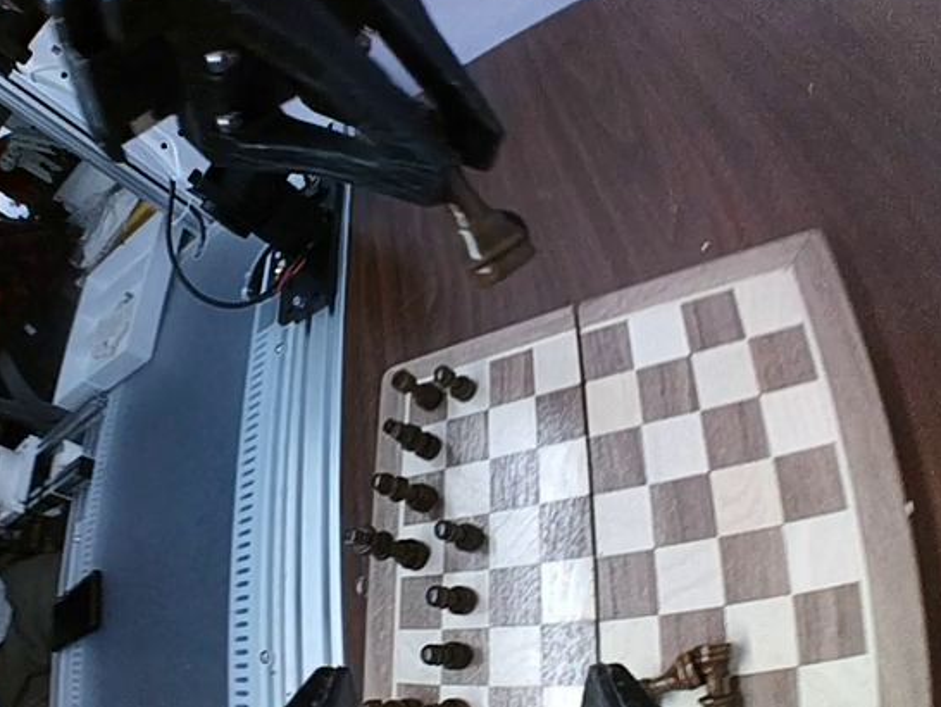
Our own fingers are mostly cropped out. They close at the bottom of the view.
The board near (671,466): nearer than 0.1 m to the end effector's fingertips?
no
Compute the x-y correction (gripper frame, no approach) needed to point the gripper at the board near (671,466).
0.096 m right; 0.052 m down
